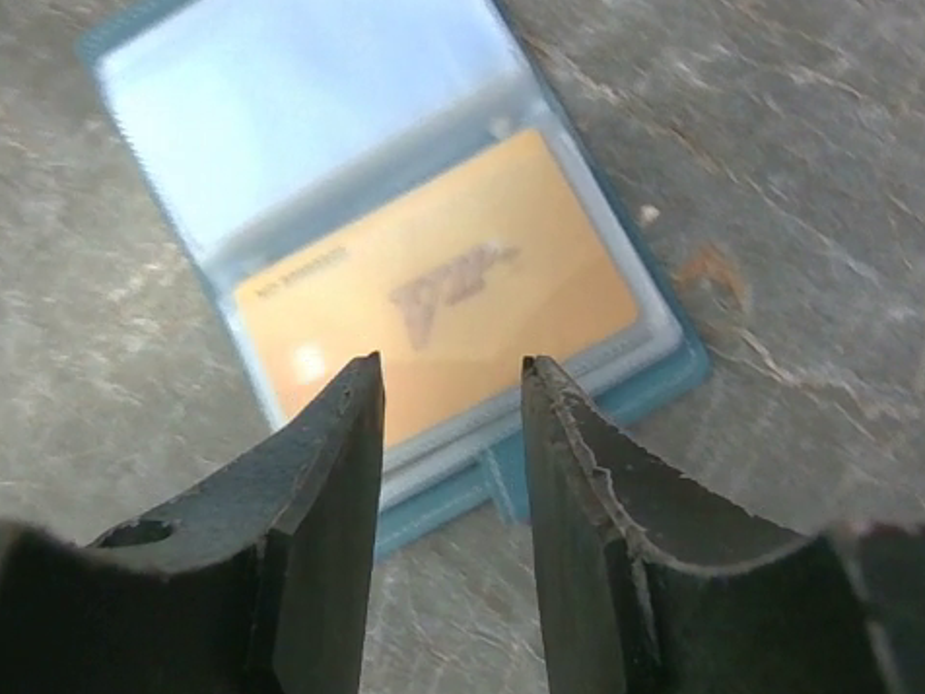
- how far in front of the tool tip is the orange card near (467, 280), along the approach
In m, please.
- around 0.044m
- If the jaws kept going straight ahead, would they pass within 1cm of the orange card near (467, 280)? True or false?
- false
